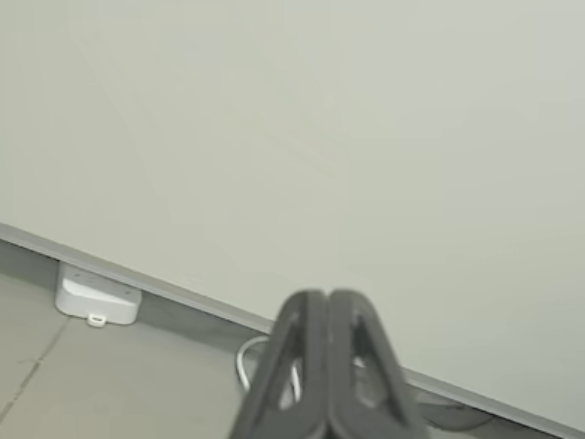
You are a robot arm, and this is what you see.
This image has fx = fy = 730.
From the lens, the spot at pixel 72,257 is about 82.8 centimeters away.
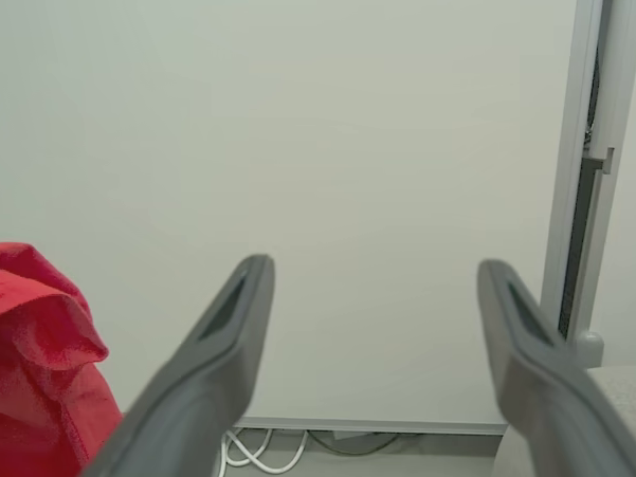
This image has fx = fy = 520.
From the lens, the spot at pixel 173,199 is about 71.4 centimeters away.
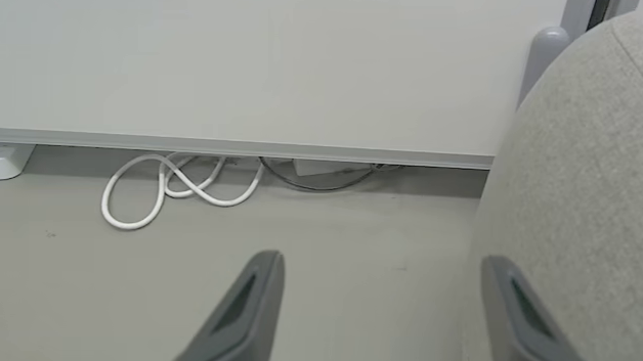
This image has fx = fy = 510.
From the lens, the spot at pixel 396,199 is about 68.1 centimeters away.
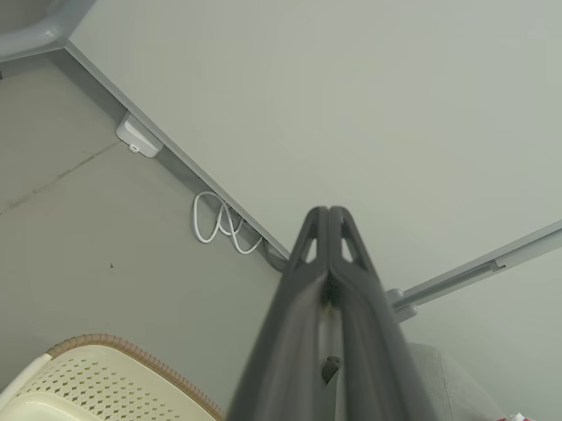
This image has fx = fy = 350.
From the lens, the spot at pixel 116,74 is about 72.8 centimeters away.
